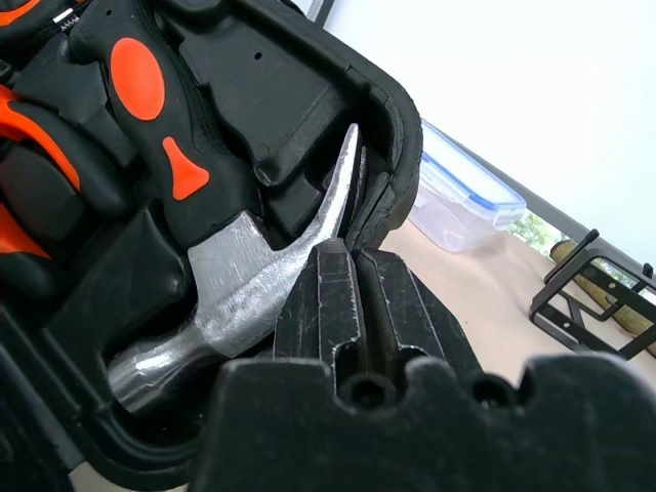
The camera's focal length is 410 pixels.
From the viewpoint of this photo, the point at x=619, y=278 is 36.9 cm away.
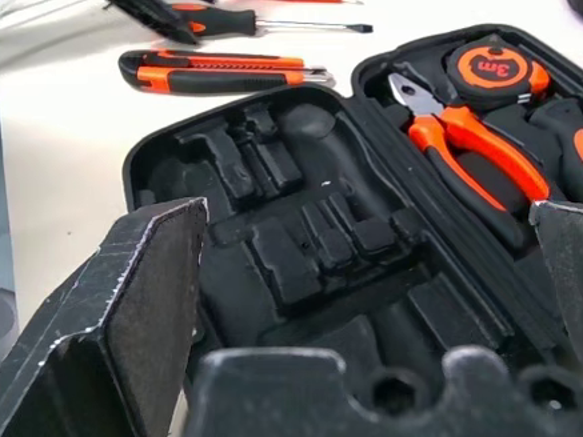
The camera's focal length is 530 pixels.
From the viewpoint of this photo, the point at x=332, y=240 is 26.4 cm away.
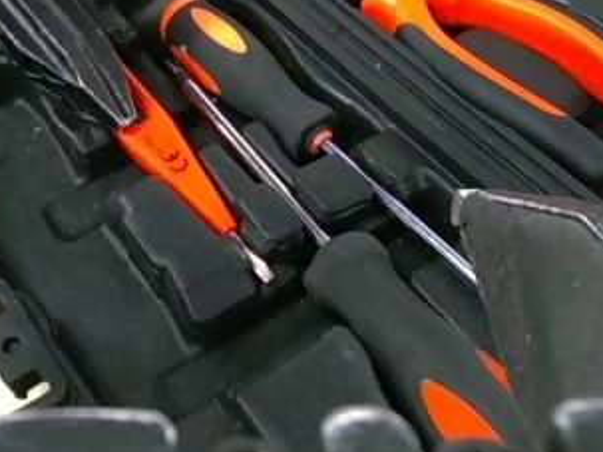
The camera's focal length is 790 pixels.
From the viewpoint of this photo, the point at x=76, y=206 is 24.7 cm away.
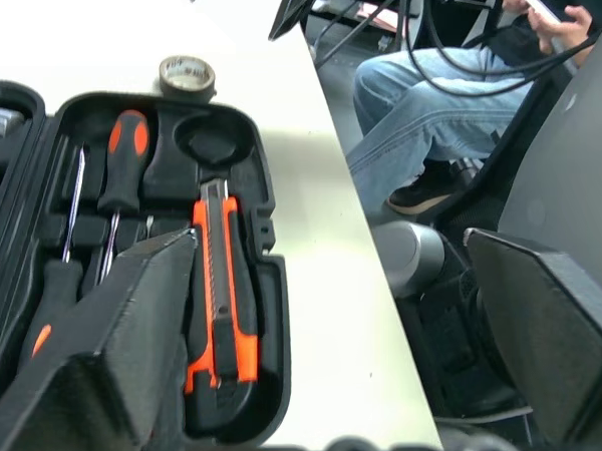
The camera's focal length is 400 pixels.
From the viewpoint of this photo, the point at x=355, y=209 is 31.8 cm away.
